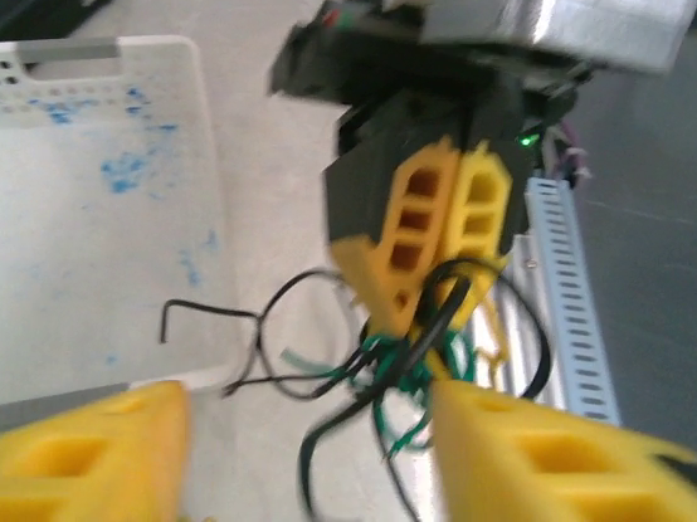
### Gripper's leading side when heading for the grey strip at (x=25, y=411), camera view: right or left?
left

### Which side of the grey strip would you tap to send it toward the middle of the picture, right or left?
left

